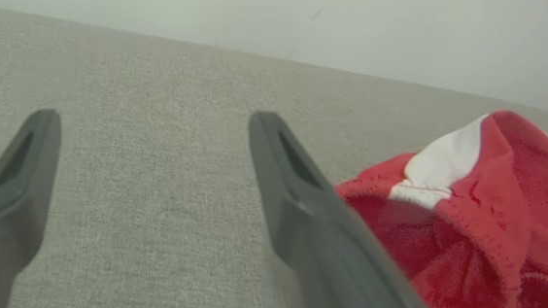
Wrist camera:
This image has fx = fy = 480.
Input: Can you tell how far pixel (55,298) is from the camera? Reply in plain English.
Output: From the viewpoint of this photo, pixel (55,298) is 187 mm away.
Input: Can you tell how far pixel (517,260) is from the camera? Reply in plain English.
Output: From the viewpoint of this photo, pixel (517,260) is 213 mm away.
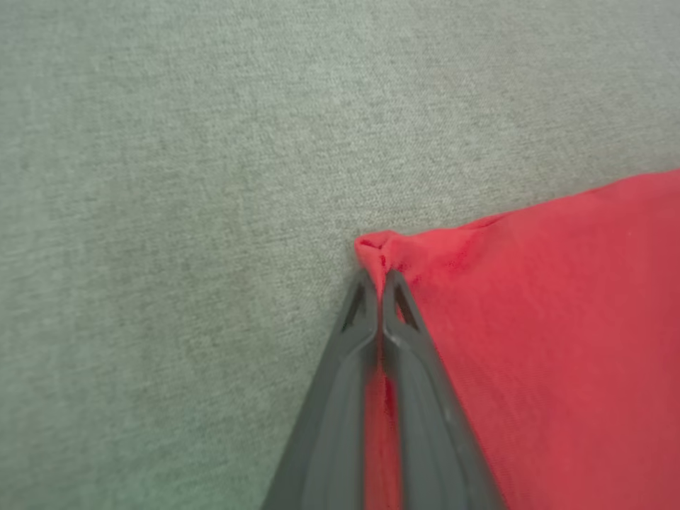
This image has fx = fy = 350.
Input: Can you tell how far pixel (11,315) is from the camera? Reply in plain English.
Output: From the viewpoint of this photo, pixel (11,315) is 80 mm away.
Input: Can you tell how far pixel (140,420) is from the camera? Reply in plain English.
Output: From the viewpoint of this photo, pixel (140,420) is 78 mm away.
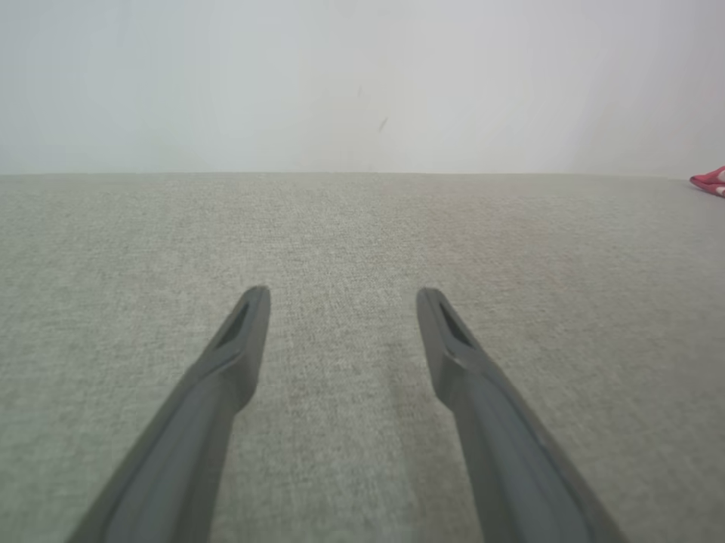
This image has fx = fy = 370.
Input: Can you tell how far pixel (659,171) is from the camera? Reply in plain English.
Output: From the viewpoint of this photo, pixel (659,171) is 656 mm away.
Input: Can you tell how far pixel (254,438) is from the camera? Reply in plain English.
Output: From the viewpoint of this photo, pixel (254,438) is 87 mm away.
